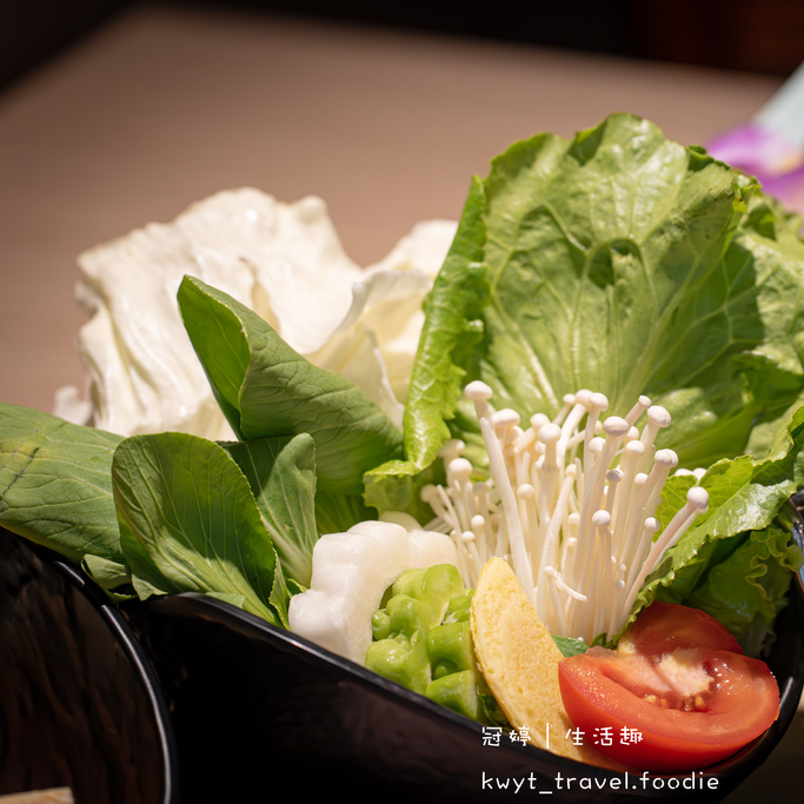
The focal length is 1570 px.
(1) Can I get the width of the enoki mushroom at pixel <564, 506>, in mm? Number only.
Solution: 65
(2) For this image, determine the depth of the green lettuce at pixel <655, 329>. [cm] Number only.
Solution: 44.6
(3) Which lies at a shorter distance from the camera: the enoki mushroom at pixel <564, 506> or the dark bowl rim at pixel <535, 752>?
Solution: dark bowl rim
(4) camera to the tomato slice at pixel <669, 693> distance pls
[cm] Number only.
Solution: 38.6
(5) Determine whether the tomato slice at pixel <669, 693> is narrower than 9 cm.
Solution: Yes.
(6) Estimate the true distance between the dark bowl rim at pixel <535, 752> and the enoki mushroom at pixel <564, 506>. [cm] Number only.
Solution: 8.2
